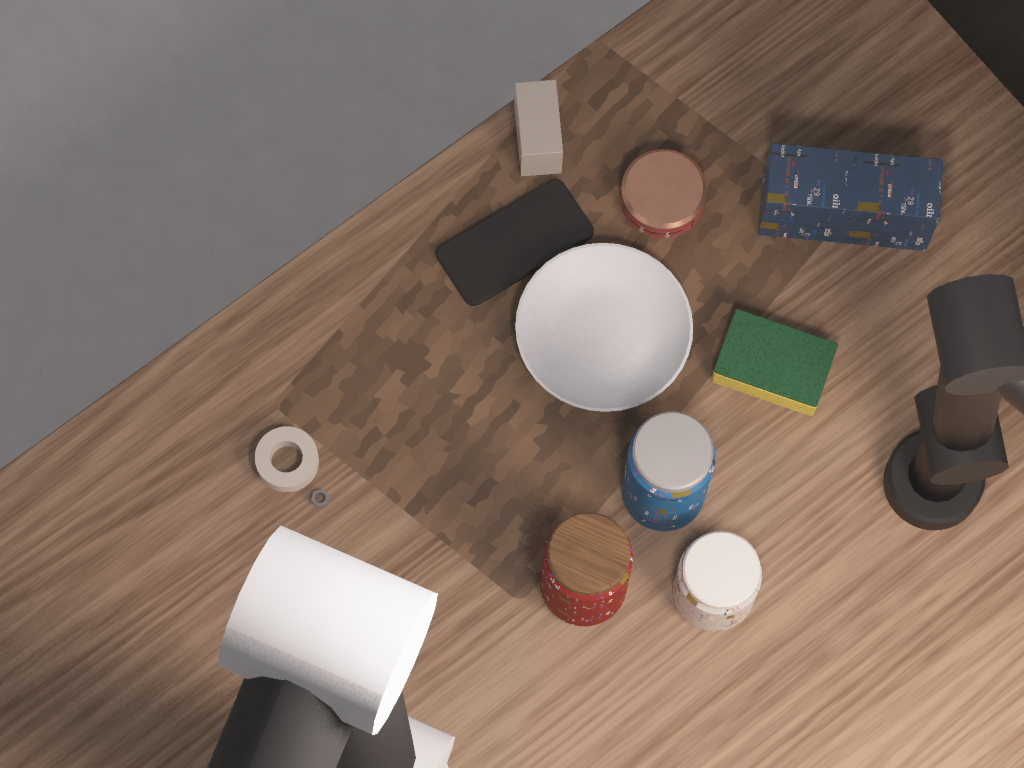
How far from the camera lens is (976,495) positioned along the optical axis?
2737 mm

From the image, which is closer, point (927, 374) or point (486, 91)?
point (927, 374)

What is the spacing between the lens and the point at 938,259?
9.336 feet

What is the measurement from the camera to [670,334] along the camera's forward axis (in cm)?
280.5

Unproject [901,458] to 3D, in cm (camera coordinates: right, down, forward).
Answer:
(37.7, 7.2, 274.7)

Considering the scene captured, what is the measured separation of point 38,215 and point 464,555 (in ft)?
4.27

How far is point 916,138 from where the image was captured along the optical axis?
2.88 meters

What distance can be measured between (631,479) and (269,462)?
0.36 meters

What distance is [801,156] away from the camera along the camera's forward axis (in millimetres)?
2777

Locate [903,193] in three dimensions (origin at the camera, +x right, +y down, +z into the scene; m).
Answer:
(0.382, -0.186, 2.767)

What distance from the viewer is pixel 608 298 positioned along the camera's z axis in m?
2.83

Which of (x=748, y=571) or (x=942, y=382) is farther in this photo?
(x=748, y=571)

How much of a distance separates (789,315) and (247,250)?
1188 mm

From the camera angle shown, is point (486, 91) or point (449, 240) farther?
point (486, 91)

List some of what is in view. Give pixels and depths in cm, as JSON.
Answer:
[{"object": "bowl", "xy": [604, 327], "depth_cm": 281.6}, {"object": "block", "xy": [538, 128], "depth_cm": 282.0}]

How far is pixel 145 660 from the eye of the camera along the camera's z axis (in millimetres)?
2716

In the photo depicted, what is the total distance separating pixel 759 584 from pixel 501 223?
46.2 centimetres

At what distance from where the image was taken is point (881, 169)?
2774 mm
